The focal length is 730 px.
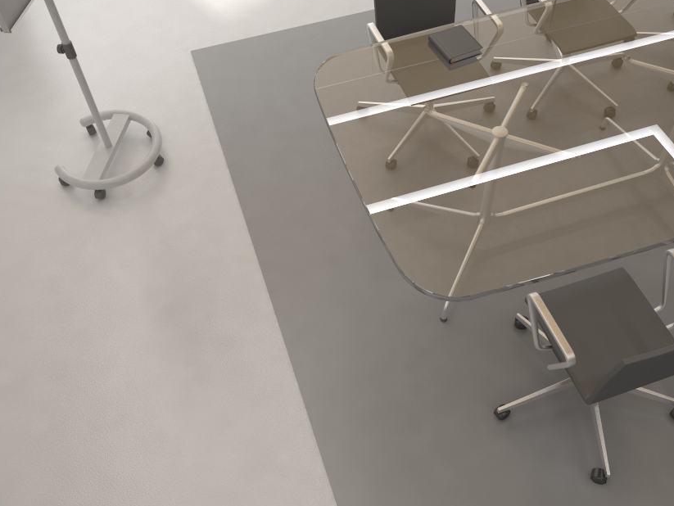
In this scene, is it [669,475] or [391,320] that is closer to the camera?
[669,475]

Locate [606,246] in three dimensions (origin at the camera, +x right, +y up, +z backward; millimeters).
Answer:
(902, 20, -2404)

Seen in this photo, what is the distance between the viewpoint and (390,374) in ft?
9.72

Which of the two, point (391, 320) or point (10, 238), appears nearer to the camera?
point (391, 320)

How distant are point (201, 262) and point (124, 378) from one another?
0.63 meters

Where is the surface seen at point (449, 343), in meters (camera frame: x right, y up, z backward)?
(0.47, -0.38, -3.03)

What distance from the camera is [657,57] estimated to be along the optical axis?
2.97 meters

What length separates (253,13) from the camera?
4486 mm

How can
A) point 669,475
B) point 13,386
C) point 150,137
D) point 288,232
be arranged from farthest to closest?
1. point 150,137
2. point 288,232
3. point 13,386
4. point 669,475

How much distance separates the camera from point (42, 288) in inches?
130

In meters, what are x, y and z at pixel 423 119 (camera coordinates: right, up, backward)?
(0.34, 0.52, -2.81)

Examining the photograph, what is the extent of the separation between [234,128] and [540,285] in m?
1.79

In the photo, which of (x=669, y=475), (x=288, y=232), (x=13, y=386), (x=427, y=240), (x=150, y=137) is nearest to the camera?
(x=427, y=240)

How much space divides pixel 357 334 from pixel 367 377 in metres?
0.21

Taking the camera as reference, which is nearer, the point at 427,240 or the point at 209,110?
the point at 427,240

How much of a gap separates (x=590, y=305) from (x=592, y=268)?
2.16ft

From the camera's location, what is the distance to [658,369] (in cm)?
227

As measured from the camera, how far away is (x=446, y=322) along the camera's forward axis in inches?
122

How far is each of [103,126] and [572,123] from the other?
2.21 metres

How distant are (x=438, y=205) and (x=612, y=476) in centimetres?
120

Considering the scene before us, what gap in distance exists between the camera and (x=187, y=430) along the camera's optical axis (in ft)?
9.41

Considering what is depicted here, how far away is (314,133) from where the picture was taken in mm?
3816

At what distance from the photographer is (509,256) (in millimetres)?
2401
